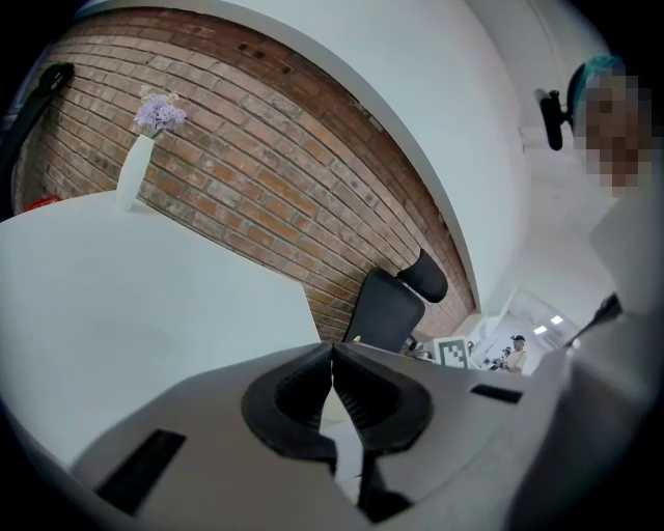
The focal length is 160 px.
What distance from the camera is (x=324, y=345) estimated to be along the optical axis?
99mm

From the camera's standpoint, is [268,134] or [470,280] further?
[470,280]

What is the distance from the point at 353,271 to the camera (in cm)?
73.8

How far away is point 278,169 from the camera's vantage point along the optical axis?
455 millimetres

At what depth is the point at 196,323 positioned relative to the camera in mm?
231

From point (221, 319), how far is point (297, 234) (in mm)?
386

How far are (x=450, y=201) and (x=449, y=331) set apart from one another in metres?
2.080

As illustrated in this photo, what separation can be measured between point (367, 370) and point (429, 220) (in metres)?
0.923

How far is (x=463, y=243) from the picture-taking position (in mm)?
791

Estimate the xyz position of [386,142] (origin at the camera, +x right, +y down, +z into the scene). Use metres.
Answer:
(0.217, -0.496, 0.520)

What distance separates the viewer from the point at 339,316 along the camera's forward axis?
846mm

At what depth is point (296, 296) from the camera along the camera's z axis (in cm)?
55.0

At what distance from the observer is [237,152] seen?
38.7 centimetres

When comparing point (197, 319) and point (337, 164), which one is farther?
point (337, 164)

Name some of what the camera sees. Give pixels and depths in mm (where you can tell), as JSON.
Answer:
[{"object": "vase", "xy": [134, 171]}, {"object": "black chair", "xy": [388, 306], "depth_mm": 730}]

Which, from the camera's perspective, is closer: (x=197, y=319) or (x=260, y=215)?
(x=197, y=319)

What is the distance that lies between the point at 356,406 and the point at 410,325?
0.913 metres

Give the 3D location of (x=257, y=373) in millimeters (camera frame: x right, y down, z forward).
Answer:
(-35, 52, 61)
